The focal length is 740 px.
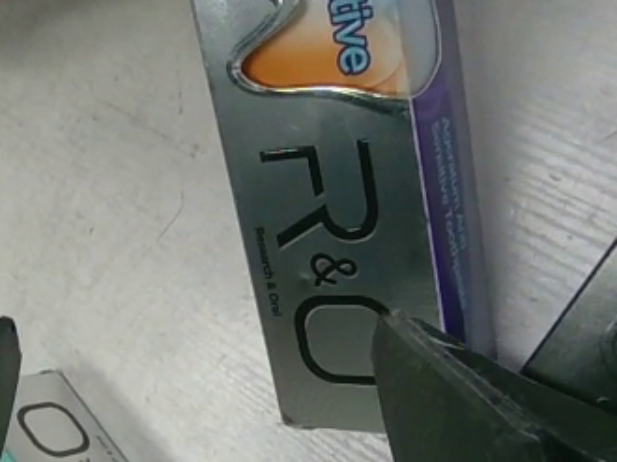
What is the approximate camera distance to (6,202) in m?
0.29

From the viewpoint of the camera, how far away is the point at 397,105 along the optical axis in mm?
157

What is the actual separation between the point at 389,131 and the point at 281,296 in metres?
0.05

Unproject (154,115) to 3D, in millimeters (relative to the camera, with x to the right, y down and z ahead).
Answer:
(-57, -43, 267)

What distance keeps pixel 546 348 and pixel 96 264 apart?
0.556ft

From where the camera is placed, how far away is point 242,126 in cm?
16.9

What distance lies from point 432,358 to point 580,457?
4.1 cm

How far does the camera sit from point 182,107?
262 mm

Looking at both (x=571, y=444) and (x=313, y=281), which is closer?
(x=571, y=444)

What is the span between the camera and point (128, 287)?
26.4 centimetres

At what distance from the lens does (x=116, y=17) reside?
0.912 ft

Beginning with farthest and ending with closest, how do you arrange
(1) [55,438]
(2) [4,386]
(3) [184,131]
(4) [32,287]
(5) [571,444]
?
(4) [32,287] → (3) [184,131] → (1) [55,438] → (2) [4,386] → (5) [571,444]

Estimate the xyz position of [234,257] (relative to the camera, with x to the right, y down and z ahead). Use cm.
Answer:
(-2.5, 0.9, 24.8)

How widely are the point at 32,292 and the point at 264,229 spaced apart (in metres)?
0.15

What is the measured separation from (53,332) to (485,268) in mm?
163

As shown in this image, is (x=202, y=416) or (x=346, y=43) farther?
(x=202, y=416)

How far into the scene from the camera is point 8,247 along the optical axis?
0.29 meters

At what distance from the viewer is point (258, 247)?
17.9 cm

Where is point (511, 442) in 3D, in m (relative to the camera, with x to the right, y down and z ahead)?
(0.024, 0.025, 0.092)

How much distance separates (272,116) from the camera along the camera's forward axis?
0.17 meters

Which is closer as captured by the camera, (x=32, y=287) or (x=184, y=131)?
(x=184, y=131)

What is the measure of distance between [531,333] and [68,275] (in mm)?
167

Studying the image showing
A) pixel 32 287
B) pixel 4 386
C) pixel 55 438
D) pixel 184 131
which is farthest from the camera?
pixel 32 287
